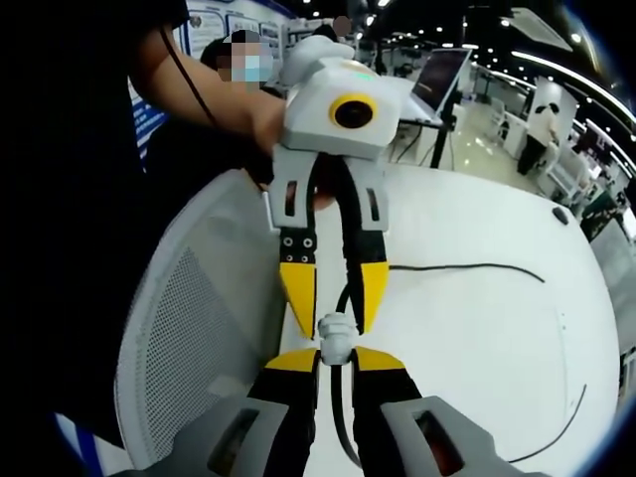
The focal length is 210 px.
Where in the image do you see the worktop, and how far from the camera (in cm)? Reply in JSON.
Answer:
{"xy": [477, 338], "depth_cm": 24.7}

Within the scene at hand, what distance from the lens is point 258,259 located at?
31.6 cm

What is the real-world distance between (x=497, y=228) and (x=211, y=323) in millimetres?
605

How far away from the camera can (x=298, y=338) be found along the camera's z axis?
0.268m

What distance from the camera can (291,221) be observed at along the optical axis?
129mm

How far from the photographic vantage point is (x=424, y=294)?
30.3 cm

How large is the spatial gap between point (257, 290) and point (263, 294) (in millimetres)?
12

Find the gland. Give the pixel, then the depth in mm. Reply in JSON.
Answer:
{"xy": [336, 343], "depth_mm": 111}

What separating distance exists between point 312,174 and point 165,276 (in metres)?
0.199

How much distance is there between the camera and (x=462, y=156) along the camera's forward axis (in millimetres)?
2191

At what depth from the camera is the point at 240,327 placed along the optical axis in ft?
0.867

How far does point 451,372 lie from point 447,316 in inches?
3.50

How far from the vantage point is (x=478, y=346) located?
9.39 inches

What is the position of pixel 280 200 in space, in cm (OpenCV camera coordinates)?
(-3.0, -3.0, 13.0)

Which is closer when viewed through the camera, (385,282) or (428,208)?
(385,282)

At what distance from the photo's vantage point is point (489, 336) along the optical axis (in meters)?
0.245

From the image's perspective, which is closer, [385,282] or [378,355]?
[378,355]

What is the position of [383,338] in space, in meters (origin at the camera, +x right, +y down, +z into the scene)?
(0.077, 0.125, 0.264)

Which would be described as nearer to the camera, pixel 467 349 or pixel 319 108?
pixel 319 108
